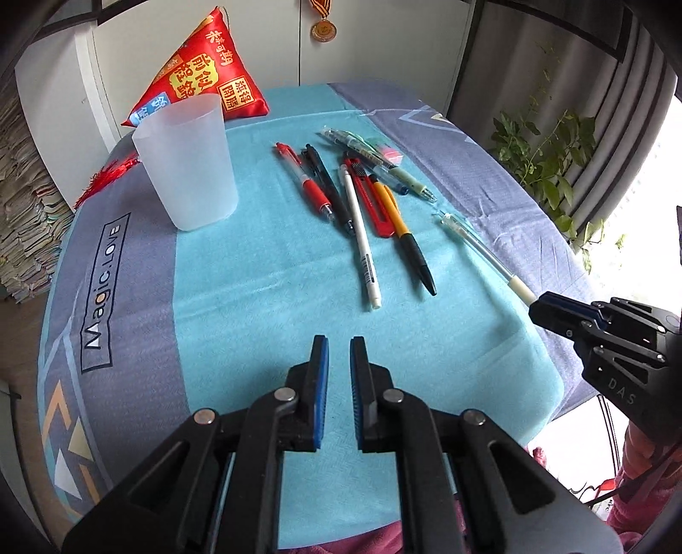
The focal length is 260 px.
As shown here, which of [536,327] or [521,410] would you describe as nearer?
[521,410]

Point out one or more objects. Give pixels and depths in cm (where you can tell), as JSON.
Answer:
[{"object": "red pouch", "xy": [204, 72]}, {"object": "frosted cup", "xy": [188, 157], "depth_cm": 14.1}, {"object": "tablecloth", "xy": [102, 298]}, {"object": "teal-and-grey cloth", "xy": [264, 272], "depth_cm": 17.6}]

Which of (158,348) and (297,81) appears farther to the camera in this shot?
(297,81)

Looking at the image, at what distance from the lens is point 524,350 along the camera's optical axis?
15.6cm

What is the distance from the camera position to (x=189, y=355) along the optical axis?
0.457ft

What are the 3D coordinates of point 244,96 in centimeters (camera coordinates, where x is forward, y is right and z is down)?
(27.8, -13.5, -25.2)

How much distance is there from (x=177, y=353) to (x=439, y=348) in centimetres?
16.9

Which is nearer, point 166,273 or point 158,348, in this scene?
point 158,348

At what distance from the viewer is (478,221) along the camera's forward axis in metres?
0.219

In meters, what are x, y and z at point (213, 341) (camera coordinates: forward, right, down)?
(0.146, -0.080, 0.040)

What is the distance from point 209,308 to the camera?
0.157 m

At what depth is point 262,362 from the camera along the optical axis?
0.469ft

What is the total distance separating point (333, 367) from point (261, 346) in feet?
0.147

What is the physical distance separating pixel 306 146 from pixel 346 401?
0.248 m

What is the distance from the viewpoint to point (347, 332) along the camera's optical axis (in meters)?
0.157

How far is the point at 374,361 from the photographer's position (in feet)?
0.488

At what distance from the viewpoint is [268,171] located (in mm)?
239

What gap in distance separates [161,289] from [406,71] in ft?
2.752
